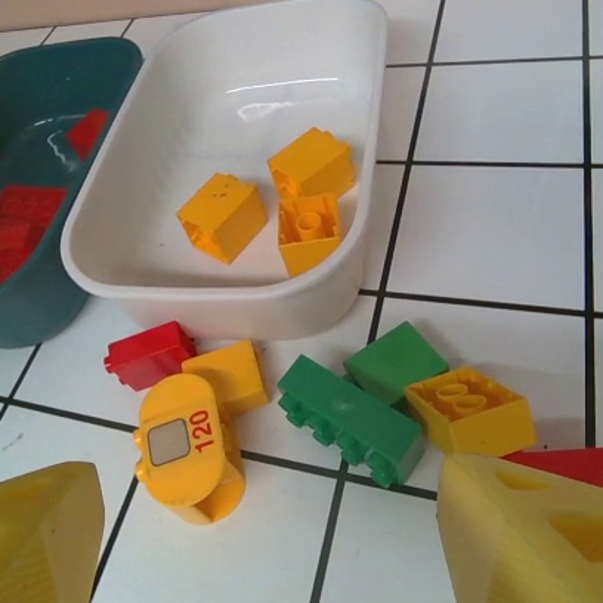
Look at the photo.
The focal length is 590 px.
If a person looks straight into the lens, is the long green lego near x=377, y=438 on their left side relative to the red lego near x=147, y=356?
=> yes
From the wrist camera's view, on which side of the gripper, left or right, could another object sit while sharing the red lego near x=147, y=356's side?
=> left
